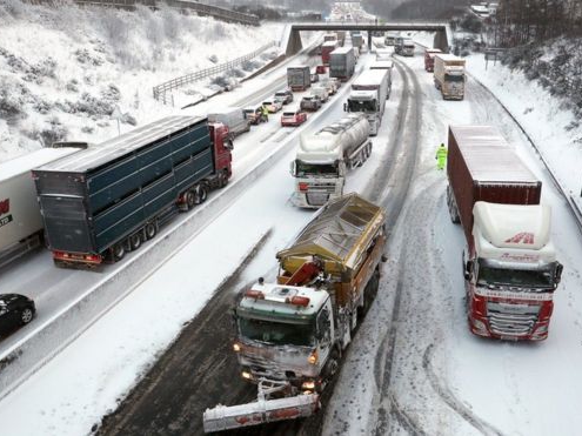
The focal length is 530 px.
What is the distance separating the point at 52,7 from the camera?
5253cm

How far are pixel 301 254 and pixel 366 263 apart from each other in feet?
8.09

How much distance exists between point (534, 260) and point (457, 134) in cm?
1133

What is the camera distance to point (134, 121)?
42.0 m

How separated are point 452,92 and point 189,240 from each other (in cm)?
3608

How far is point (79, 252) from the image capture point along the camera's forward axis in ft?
62.1

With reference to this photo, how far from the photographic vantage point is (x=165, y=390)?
13.6 metres

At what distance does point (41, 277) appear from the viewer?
19485 millimetres

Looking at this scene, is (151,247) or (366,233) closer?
(366,233)

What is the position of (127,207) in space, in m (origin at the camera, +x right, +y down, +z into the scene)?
(-6.26, -0.41, 20.35)

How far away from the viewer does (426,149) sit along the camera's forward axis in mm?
34910

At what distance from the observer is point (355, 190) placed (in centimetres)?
2728

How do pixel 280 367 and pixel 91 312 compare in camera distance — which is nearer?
pixel 280 367

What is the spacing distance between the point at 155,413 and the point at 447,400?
7052 millimetres

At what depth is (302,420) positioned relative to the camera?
12.3 meters

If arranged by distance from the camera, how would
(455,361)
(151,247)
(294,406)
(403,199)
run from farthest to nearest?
(403,199) > (151,247) > (455,361) > (294,406)

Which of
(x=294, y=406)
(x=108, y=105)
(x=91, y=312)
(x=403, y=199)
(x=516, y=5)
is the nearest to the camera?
(x=294, y=406)

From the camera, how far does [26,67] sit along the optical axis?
40.1 m

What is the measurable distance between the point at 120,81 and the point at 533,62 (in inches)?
1605

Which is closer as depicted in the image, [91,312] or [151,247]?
[91,312]

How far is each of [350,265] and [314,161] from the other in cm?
1077

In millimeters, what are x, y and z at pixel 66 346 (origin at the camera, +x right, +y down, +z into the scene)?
(-6573, 3754, 15553)

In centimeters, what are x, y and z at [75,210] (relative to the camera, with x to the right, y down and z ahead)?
(-739, -24, 1825)
